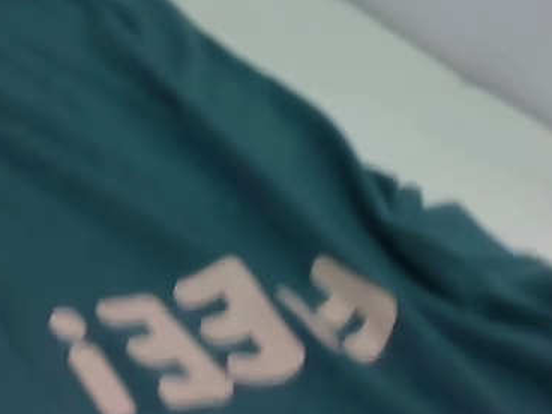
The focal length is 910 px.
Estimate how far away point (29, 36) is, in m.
0.527
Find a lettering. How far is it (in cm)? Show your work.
Pixel: (227, 336)
Opposite edges: (202, 270), (280, 382)
Apparent span = √((280 - 202)² + (382 - 270)²) = 136 px
Physical span ≈ 5.6 cm
Distance from the camera = focal length × physical span / apparent span = 910 × 5.6 / 136 = 37.5 cm
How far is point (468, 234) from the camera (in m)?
0.534
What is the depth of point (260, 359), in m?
0.343
